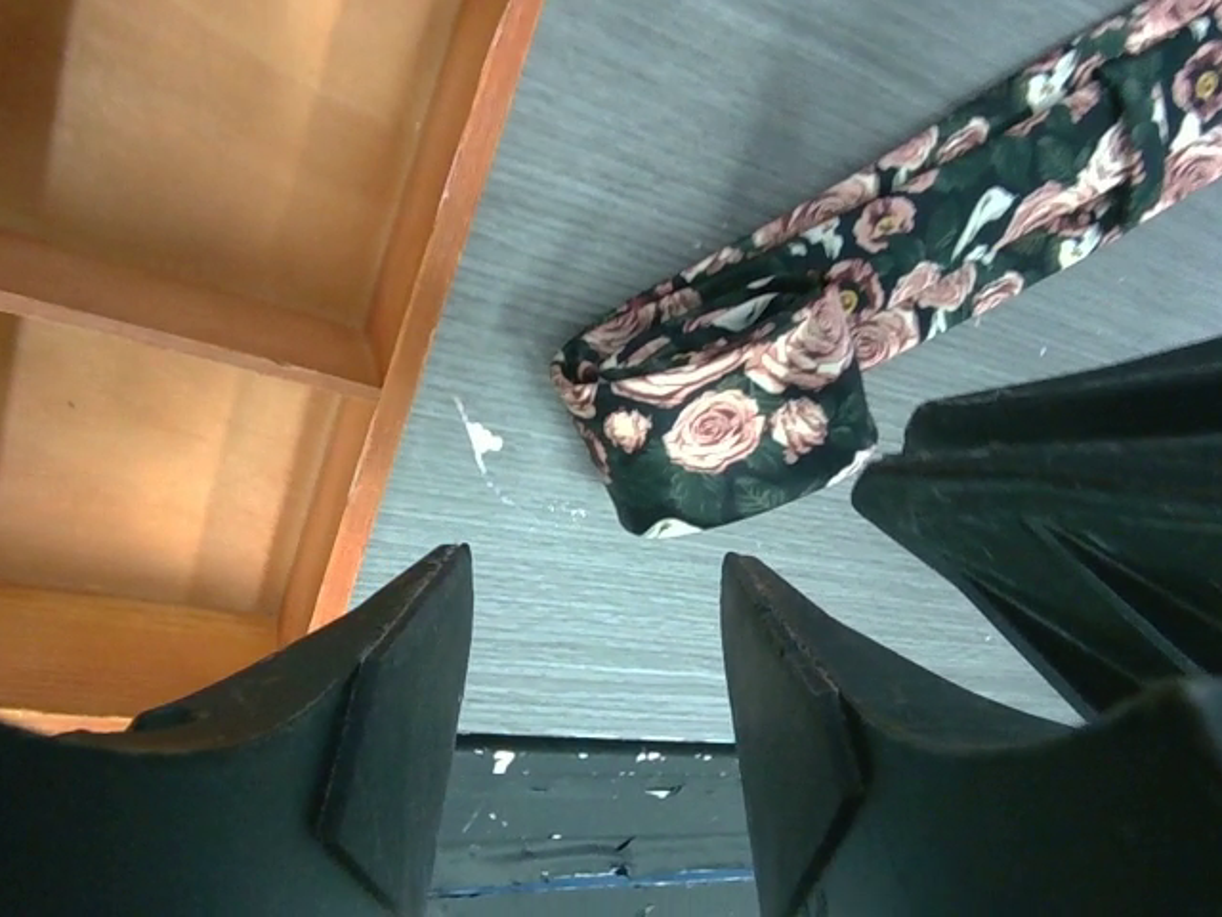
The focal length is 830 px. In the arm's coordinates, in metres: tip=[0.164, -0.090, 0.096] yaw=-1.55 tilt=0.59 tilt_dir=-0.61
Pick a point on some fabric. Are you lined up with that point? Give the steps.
Fabric: pixel (711, 390)
Spot straight below the gripper: (480, 412)
Error right in the image ≈ 0.045 m
Error up in the image ≈ 0.015 m
Image right, in the arm's axes = (cos(yaw), sin(yaw)) = (cos(-1.55), sin(-1.55)) = (0.021, -1.000)
Image up, in the arm's axes = (-sin(yaw), cos(yaw)) = (1.000, 0.021)
Move = error right × image right + error up × image up = 0.045 × (0.021, -1.000) + 0.015 × (1.000, 0.021) = (0.016, -0.045) m
Goal = tip + move = (0.164, -0.090) + (0.016, -0.045) = (0.180, -0.135) m
Length of the move = √(0.016² + (-0.045)²) = 0.048 m
Lined up (within 0.02 m)? 0.048 ≥ 0.02, so no
